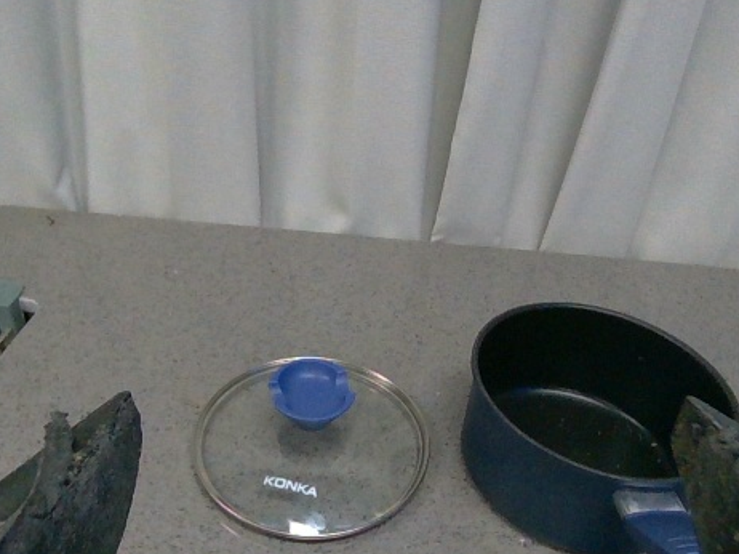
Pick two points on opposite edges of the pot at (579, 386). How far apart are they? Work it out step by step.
True size ~ 15.6 cm
Edge pixels: (578, 553), (703, 359)
Size in the image = sqrt((703 - 578)**2 + (553 - 359)**2) = 231 px
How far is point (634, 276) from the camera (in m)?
0.701
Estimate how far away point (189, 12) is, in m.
0.609
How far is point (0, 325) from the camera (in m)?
0.595
